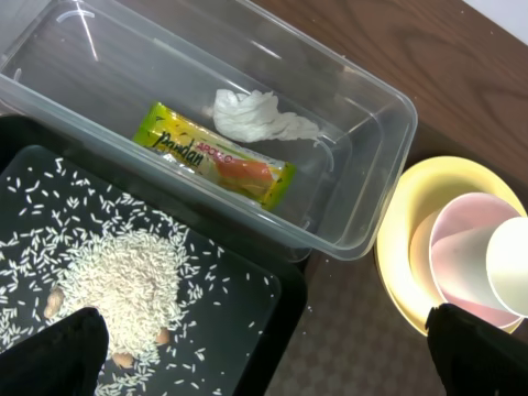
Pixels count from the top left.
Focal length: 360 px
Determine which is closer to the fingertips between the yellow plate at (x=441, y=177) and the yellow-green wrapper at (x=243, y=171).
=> The yellow-green wrapper.
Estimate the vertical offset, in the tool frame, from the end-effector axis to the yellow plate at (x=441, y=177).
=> Down: 7.0 centimeters.
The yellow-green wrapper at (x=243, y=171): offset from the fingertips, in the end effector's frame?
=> Left: 1.8 centimeters, down: 4.3 centimeters and forward: 21.7 centimeters.
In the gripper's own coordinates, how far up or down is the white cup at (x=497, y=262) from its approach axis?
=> Down: 9.2 centimeters.
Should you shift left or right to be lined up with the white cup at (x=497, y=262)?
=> Right.
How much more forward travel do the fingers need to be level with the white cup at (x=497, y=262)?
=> 15.3 centimeters.
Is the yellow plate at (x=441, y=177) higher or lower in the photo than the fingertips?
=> Higher.
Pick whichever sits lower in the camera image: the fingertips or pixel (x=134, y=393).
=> Pixel (x=134, y=393).
